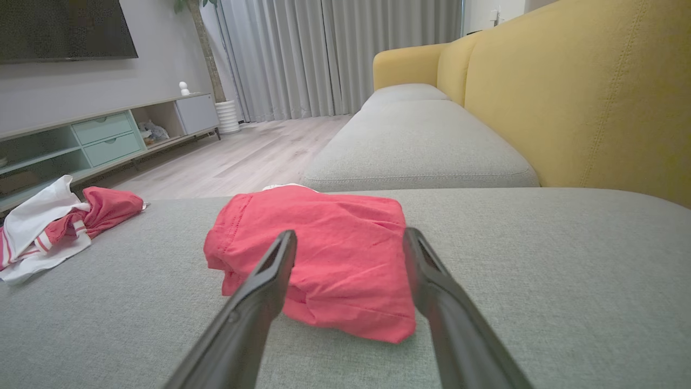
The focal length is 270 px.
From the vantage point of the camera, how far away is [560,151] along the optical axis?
53.4 cm

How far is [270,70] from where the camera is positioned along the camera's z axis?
11.447 ft

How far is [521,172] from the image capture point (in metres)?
0.574

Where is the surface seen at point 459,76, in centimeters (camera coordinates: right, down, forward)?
(62.3, -76.7, 144.8)

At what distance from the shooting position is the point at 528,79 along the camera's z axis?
673 mm

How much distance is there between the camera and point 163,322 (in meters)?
0.233

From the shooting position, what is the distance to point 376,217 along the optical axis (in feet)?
0.818

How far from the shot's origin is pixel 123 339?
0.223 meters

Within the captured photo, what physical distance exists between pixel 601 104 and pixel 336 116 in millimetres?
3213

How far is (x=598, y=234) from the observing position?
0.280m

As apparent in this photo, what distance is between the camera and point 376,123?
3.137 ft

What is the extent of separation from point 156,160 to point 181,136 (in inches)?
12.38

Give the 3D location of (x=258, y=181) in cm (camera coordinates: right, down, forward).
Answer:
(-54.6, -21.5, 164.8)

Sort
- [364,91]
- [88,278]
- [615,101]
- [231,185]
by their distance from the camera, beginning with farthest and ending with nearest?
[364,91]
[231,185]
[615,101]
[88,278]

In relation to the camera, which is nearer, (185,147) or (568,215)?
(568,215)

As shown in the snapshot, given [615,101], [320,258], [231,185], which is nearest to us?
[320,258]

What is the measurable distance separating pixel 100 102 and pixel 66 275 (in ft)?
8.485

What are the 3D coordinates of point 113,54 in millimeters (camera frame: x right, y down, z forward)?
(-1873, -1303, 2037)

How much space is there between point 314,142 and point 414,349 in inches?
91.99

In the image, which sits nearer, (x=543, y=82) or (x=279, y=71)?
(x=543, y=82)

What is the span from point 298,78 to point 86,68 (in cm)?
216.8

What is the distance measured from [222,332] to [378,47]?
3.744 meters

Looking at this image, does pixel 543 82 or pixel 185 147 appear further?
pixel 185 147
